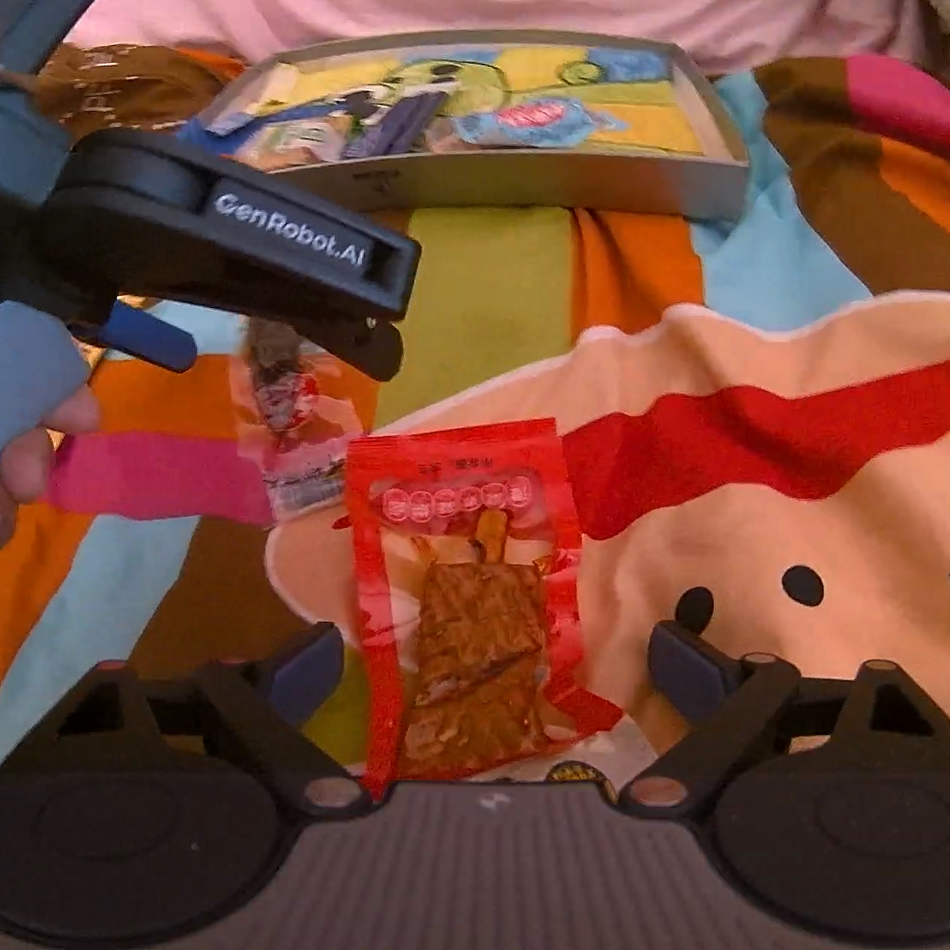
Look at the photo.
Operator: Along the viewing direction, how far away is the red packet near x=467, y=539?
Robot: 18.2 centimeters
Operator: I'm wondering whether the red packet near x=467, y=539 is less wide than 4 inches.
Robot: yes
